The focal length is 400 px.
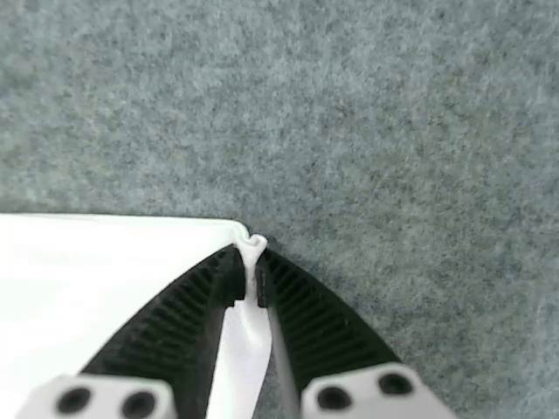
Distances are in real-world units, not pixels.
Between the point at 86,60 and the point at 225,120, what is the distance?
0.132 feet

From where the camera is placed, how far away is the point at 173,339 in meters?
0.09

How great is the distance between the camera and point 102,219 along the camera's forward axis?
0.12 m

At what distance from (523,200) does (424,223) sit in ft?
0.11

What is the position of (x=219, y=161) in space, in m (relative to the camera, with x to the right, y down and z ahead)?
(-0.017, -0.013, 0.118)

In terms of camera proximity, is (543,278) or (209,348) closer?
(209,348)

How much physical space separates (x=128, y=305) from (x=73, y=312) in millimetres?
16

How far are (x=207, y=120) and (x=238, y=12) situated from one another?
3.1 centimetres

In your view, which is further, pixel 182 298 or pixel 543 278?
pixel 543 278

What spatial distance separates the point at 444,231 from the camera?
0.13m

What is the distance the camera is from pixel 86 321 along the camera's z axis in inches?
4.66

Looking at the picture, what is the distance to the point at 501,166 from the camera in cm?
12.8

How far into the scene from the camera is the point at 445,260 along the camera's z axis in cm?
13.4

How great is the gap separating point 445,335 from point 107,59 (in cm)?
14.0

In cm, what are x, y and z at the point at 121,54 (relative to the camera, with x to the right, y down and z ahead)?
(-4.2, -4.1, 10.9)

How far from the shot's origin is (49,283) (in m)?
0.12

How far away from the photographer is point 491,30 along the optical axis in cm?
11.8

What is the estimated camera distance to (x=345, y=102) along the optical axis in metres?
0.12

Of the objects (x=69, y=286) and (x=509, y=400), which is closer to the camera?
(x=69, y=286)

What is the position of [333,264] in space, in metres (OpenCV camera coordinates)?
(0.019, 0.019, 0.130)

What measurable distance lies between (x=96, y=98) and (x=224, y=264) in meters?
0.06
